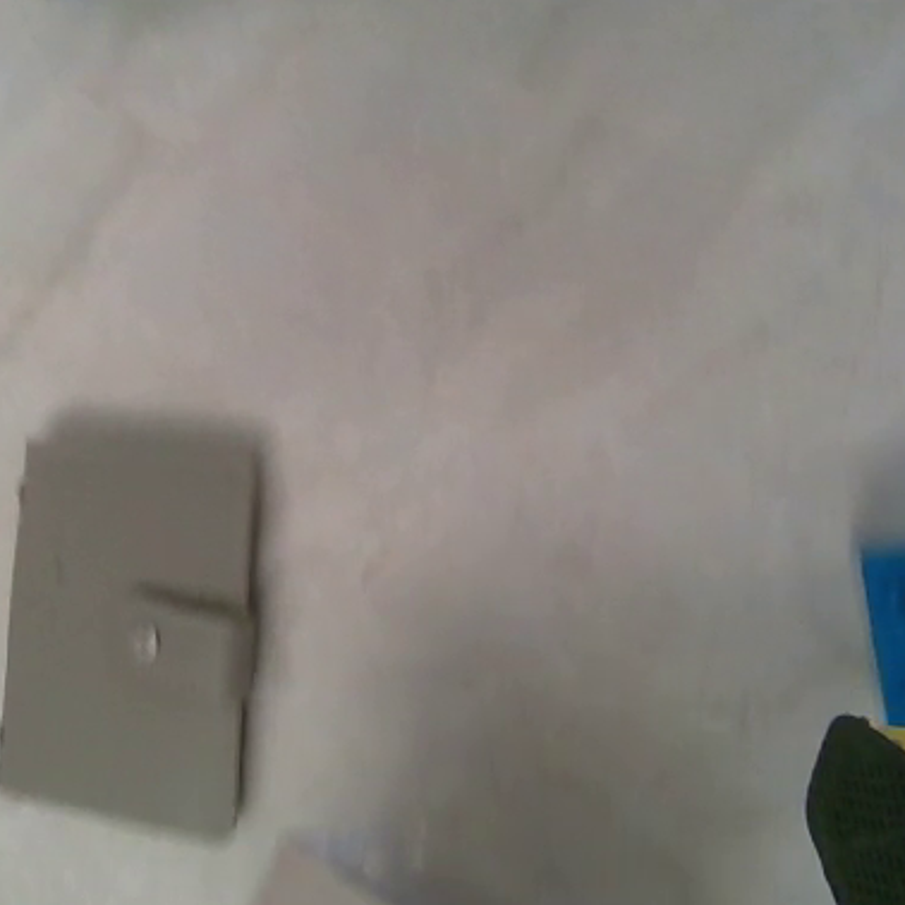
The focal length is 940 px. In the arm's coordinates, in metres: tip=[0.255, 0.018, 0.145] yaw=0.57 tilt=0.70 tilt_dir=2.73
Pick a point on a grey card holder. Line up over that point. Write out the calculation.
Grey card holder: at (130, 640)
Spot straight below the gripper: (611, 634)
Offset right in the picture ~ -0.131 m
Offset up in the picture ~ -0.004 m
Picture right, in the arm's axes = (cos(yaw), sin(yaw)) = (cos(0.57), sin(0.57)) = (0.842, 0.540)
Picture up, in the arm's axes = (-sin(yaw), cos(yaw)) = (-0.540, 0.842)
Move = offset right * picture right + offset up * picture up = -0.131 * (0.842, 0.540) + (-0.004) * (-0.540, 0.842) = (-0.108, -0.074) m
New position = tip + move = (0.255, 0.018) + (-0.108, -0.074) = (0.147, -0.056) m
Length of the move = sqrt((-0.108)**2 + (-0.074)**2) = 0.131 m
Already lined up (within 0.02 m)? 0.131 >= 0.02, so no
